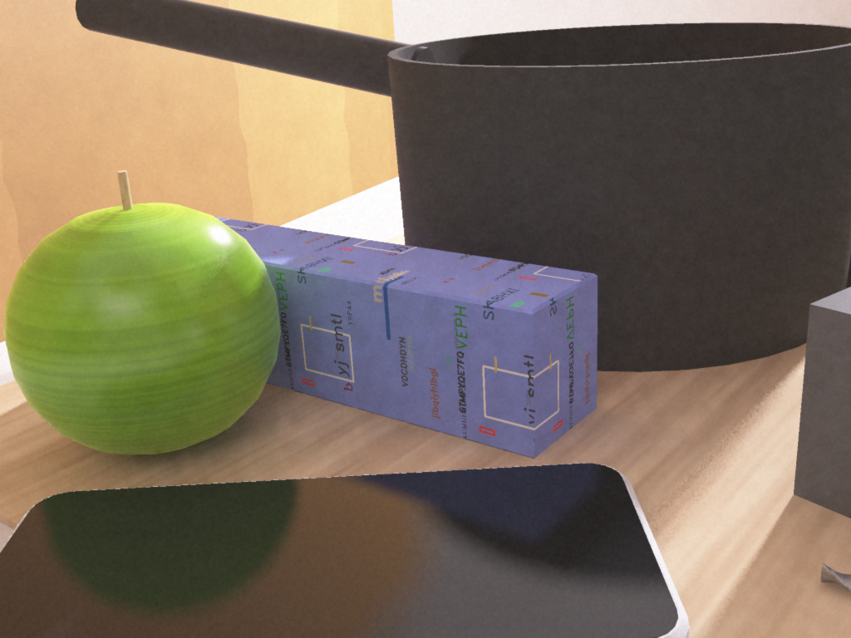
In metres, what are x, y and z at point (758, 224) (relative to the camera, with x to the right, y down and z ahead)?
(0.101, -0.029, 0.293)

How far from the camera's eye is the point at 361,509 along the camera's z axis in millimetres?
222

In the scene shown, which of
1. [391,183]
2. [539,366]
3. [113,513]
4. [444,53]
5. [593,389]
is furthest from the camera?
[391,183]

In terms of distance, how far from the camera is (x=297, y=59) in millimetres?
400

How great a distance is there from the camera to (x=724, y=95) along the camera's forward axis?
0.904 ft

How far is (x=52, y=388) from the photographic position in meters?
0.240

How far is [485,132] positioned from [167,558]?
0.523 feet

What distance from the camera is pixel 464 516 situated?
0.217 m

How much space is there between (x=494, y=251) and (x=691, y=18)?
156.01 inches

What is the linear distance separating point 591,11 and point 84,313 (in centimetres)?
386.4

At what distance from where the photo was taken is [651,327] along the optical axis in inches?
11.84

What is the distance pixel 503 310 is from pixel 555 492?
0.049 metres

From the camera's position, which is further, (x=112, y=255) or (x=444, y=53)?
(x=444, y=53)

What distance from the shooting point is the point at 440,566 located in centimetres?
19.9

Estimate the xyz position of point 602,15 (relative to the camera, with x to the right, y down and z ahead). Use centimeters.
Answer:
(70.1, -120.5, 384.3)

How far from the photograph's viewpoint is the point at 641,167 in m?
0.282

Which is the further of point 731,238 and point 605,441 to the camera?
point 731,238
